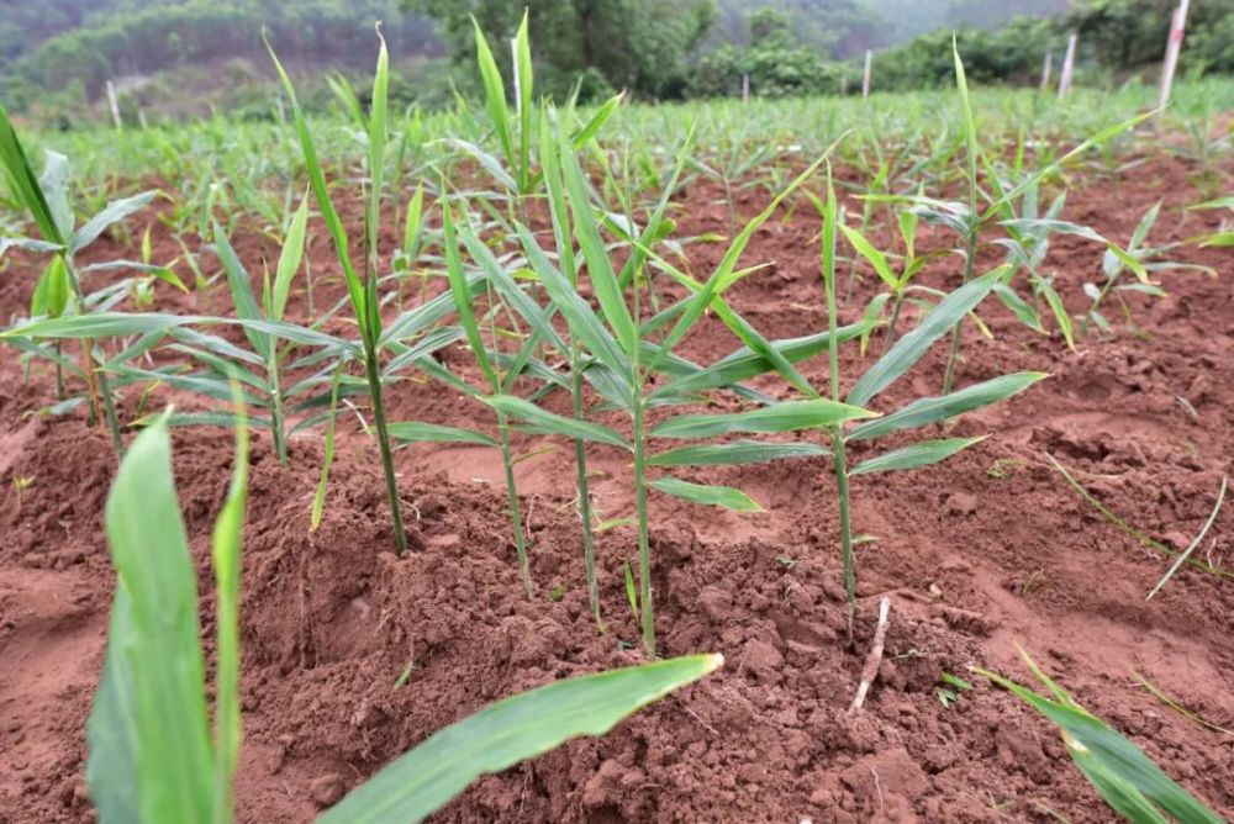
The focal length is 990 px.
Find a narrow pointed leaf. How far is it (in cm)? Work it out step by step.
Location: (763, 418)
Edges: (652, 431), (874, 413)
Span in the image = √((874 - 652)² + (431 - 413)²) = 223 px
Physical span ≈ 15.0 cm
Distance = focal length × physical span / span in the image = 990 × 15.0 / 223 = 66.6 cm
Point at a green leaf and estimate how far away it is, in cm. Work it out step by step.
Location: (228, 611)
Edges: (225, 818), (236, 392)
Span in the image = √((236 - 225)² + (818 - 392)²) = 426 px
Physical span ≈ 15.6 cm
Distance = focal length × physical span / span in the image = 990 × 15.6 / 426 = 36.3 cm
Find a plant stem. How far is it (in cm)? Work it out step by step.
Location: (834, 390)
Edges: (827, 172), (849, 638)
Span in the image = √((849 - 827)² + (638 - 172)²) = 467 px
Physical span ≈ 35.0 cm
Distance = focal length × physical span / span in the image = 990 × 35.0 / 467 = 74.2 cm
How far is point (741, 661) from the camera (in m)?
0.748
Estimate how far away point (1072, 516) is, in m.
0.966
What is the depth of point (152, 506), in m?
0.376
